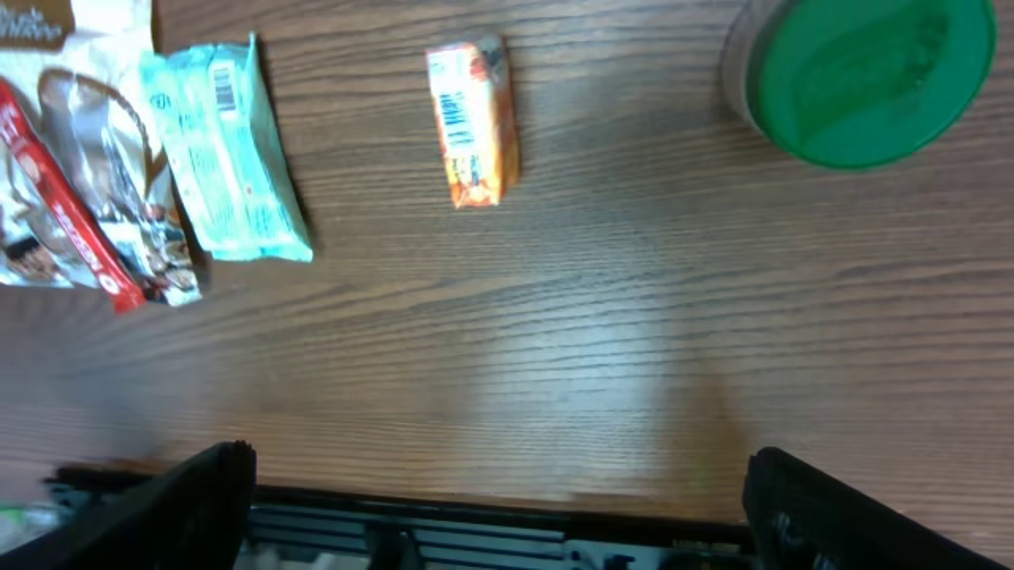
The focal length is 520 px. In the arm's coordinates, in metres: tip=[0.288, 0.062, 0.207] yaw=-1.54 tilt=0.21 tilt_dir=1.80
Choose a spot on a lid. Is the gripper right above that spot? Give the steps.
Lid: at (867, 65)
Going straight down, the gripper lands at: (586, 174)
Offset right in the image ≈ 0.088 m
Offset up in the image ≈ 0.062 m
Image right, in the arm's axes = (cos(yaw), sin(yaw)) = (cos(-1.54), sin(-1.54)) = (0.031, -1.000)
Image up, in the arm's axes = (-sin(yaw), cos(yaw)) = (1.000, 0.031)
Move = offset right × image right + offset up × image up = 0.088 × (0.031, -1.000) + 0.062 × (1.000, 0.031) = (0.065, -0.086) m
New position = tip + move = (0.288, 0.062) + (0.065, -0.086) = (0.353, -0.024) m
Distance to move = √(0.065² + (-0.086)²) = 0.108 m
Lined up (within 0.02 m)? 0.108 ≥ 0.02, so no
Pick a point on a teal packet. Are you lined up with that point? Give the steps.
Teal packet: at (206, 92)
Going straight down, the gripper lands at: (586, 174)
Offset right in the image ≈ -0.217 m
Offset up in the image ≈ 0.039 m
Image right, in the arm's axes = (cos(yaw), sin(yaw)) = (cos(-1.54), sin(-1.54)) = (0.031, -1.000)
Image up, in the arm's axes = (-sin(yaw), cos(yaw)) = (1.000, 0.031)
Move = offset right × image right + offset up × image up = -0.217 × (0.031, -1.000) + 0.039 × (1.000, 0.031) = (0.032, 0.218) m
New position = tip + move = (0.288, 0.062) + (0.032, 0.218) = (0.320, 0.280) m
Distance to move = √(0.032² + 0.218²) = 0.220 m
Lined up (within 0.02 m)? 0.220 ≥ 0.02, so no
